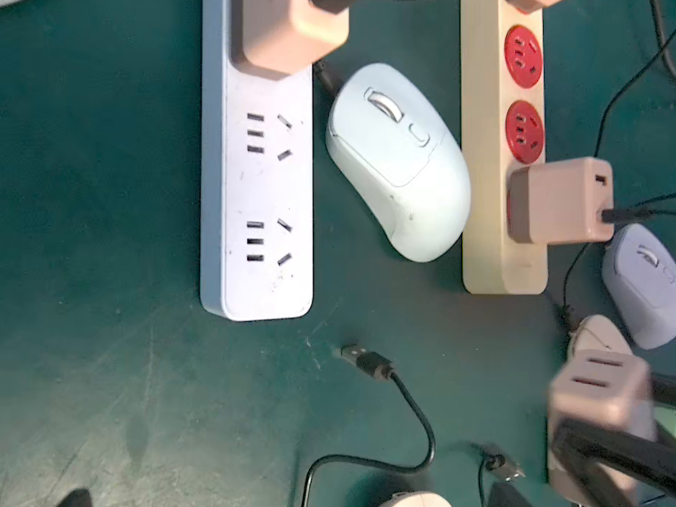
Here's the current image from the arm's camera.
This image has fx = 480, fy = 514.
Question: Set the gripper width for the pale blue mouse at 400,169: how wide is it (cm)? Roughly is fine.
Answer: approx. 6 cm

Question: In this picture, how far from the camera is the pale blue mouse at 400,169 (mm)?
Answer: approx. 237 mm

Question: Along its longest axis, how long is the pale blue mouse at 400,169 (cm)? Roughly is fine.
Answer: approx. 10 cm

